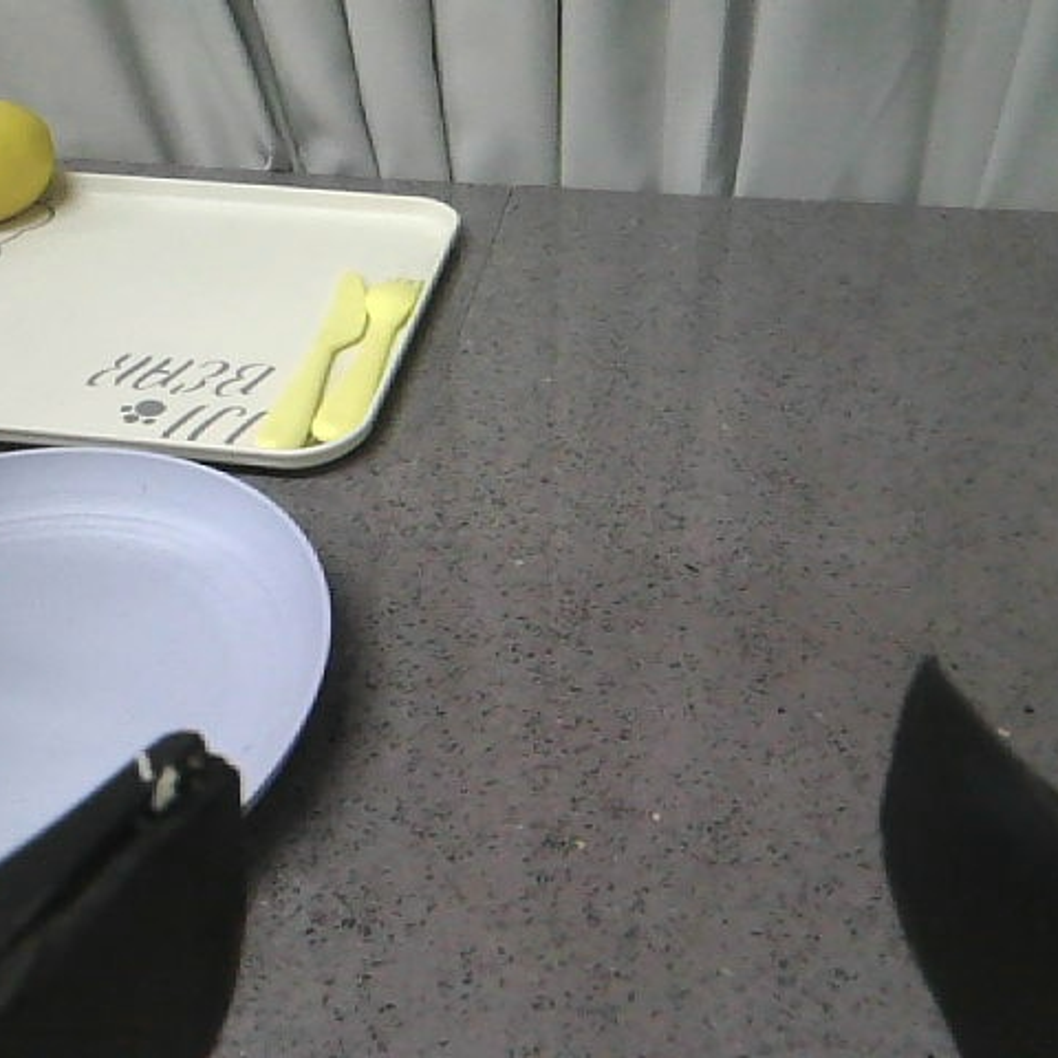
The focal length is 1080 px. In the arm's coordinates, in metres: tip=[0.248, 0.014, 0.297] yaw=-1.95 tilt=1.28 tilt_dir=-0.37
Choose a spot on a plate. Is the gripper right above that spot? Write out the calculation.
Plate: at (34, 638)
Where the gripper would land: below the image
Offset right in the image: about -0.187 m
Offset up in the image: about 0.205 m
Image right, in the arm's axes = (cos(yaw), sin(yaw)) = (cos(-1.95), sin(-1.95)) = (-0.370, -0.929)
Image up, in the arm's axes = (-sin(yaw), cos(yaw)) = (0.929, -0.370)
Move = offset right * image right + offset up * image up = -0.187 * (-0.370, -0.929) + 0.205 * (0.929, -0.370) = (0.260, 0.098) m
Goal = tip + move = (0.248, 0.014) + (0.260, 0.098) = (0.508, 0.112) m
Distance to move = sqrt(0.260^2 + 0.098^2) = 0.278 m
Lined up (within 0.02 m)? 0.278 >= 0.02, so no
